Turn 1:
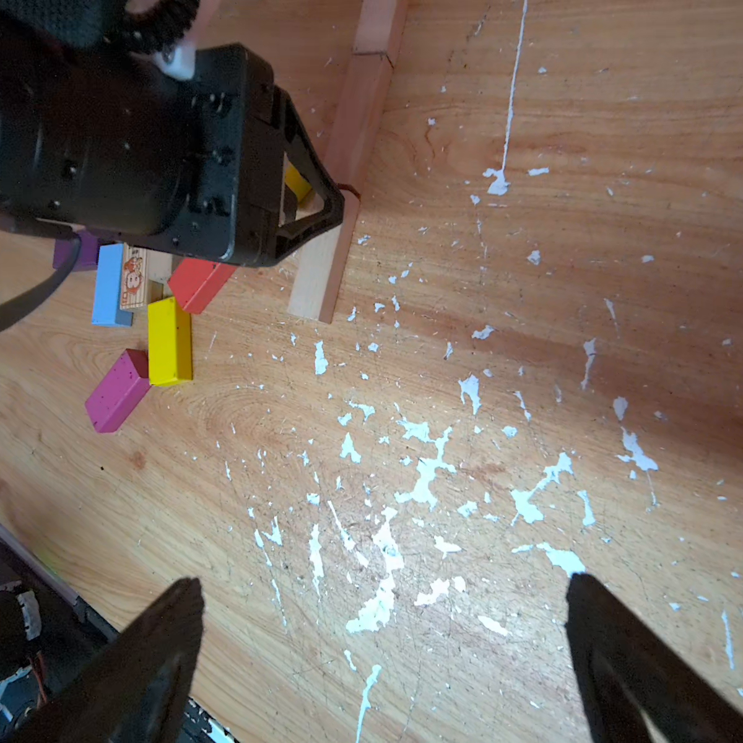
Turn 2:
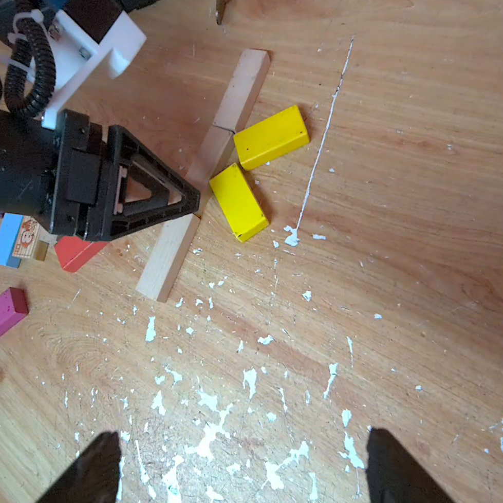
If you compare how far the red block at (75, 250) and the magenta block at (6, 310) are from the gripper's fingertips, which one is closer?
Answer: The red block
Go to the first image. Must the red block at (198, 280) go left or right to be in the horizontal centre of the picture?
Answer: Right
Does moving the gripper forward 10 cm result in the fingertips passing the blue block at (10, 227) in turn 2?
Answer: No
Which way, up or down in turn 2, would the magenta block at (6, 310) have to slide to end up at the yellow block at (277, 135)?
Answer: Up
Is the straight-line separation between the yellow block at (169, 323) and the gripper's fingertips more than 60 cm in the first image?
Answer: No
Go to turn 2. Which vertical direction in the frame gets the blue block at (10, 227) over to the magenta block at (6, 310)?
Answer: Down
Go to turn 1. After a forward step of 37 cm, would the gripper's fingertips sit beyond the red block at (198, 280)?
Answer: Yes
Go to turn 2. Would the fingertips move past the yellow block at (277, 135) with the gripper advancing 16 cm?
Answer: No
